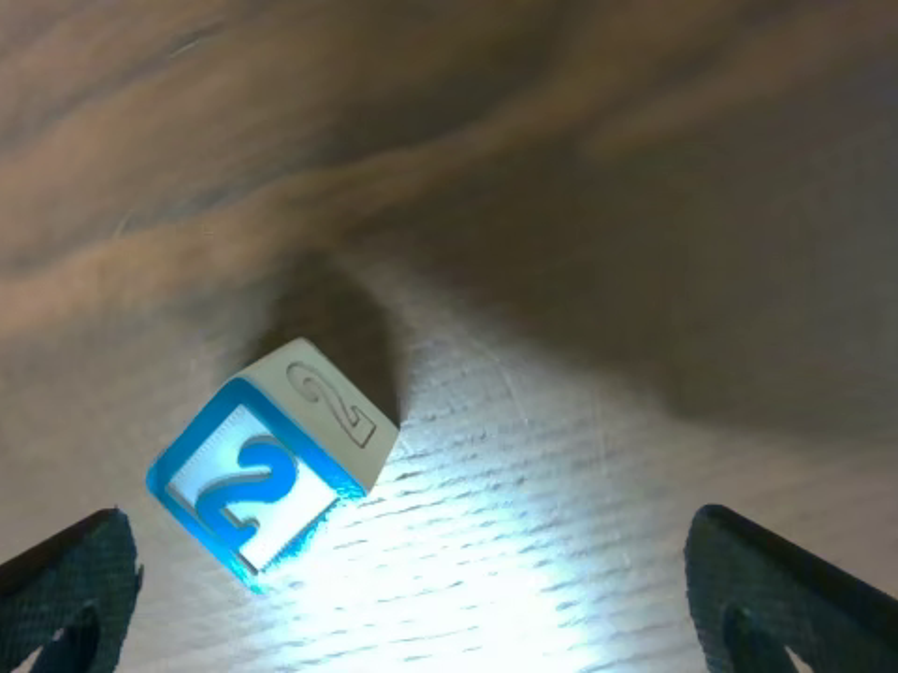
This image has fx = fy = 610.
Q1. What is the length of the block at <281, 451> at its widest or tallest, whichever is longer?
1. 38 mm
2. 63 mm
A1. 1. 38 mm

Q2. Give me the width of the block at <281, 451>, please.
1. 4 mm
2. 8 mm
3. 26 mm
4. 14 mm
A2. 3. 26 mm

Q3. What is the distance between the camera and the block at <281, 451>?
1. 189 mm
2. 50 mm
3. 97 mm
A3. 3. 97 mm

